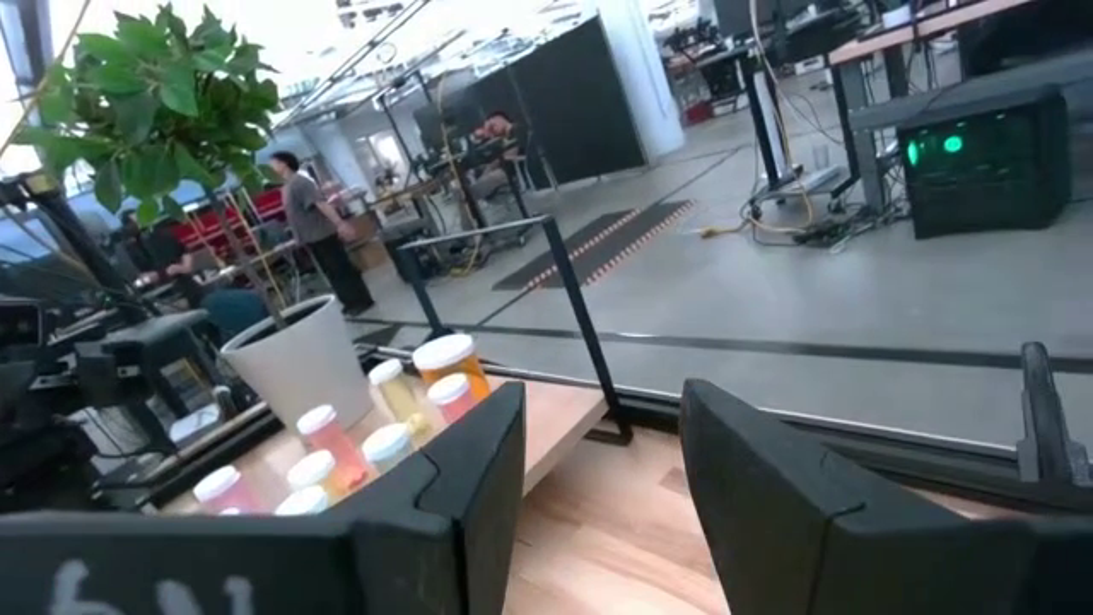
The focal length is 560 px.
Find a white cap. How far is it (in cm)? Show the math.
Position in the image: (450, 349)
Edges: (413, 362), (473, 342)
Span in pixels = sqrt((473 - 413)^2 + (362 - 342)^2) = 63 px
Actual span ≈ 4.6 cm
Distance = focal length * actual span / span in pixels = 560 * 4.6 / 63 = 40.9 cm
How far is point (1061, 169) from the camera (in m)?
2.009
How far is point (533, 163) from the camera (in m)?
4.254
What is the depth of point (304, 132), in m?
4.279
